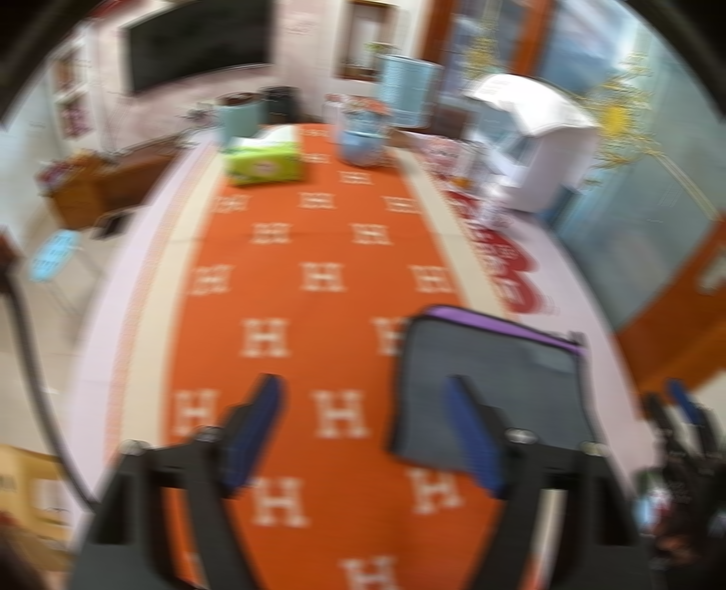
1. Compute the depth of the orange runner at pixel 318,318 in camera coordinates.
I'd say 321 millimeters.
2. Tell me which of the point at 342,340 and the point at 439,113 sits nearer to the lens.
The point at 342,340.
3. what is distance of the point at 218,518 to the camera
It's about 45 millimeters away.
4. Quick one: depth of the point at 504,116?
438 millimeters.
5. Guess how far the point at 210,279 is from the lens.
About 331 millimeters.
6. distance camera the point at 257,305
I'd say 320 millimeters.
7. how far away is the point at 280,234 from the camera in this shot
393 millimeters from the camera.
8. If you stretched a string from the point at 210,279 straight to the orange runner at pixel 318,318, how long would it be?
About 159 millimeters apart.
